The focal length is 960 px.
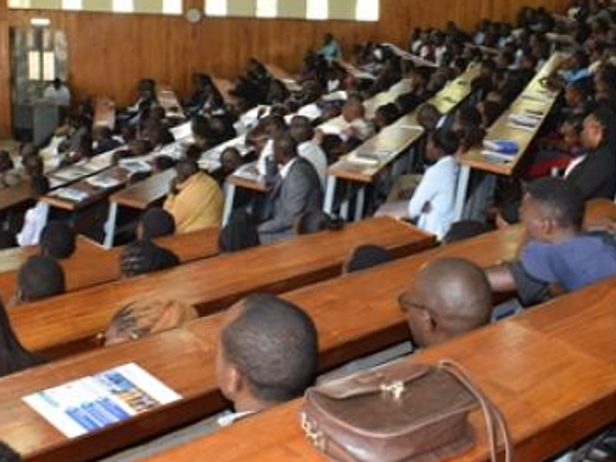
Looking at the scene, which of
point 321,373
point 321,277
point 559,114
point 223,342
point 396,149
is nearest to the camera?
point 223,342

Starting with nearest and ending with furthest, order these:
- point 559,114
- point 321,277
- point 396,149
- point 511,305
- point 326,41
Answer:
point 511,305 → point 321,277 → point 396,149 → point 559,114 → point 326,41

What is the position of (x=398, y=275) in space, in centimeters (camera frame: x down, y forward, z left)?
(15, 331, -31)

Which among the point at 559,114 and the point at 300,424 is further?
the point at 559,114

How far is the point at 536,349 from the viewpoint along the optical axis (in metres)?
2.18

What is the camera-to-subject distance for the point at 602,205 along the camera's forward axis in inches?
196

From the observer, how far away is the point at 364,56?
1564cm

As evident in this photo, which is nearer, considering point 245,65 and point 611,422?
point 611,422

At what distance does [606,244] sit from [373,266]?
2.77 feet

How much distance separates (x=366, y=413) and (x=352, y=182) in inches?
242

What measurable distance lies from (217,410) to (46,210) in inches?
241

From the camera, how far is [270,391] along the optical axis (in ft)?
7.38

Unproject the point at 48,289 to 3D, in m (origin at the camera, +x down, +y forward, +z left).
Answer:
(0.27, 4.55, 1.20)

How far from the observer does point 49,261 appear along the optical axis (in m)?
4.62

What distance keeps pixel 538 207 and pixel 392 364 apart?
1678mm

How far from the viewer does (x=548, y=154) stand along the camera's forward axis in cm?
748

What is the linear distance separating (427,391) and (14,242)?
22.7ft

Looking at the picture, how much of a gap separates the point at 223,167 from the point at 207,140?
217 cm

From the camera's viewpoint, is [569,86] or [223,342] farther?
[569,86]

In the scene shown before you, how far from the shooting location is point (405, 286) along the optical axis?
127 inches

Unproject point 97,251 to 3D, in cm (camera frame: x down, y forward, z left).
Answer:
(12, 624, 134)

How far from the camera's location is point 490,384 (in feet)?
6.56

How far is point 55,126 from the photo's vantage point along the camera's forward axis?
16889 millimetres
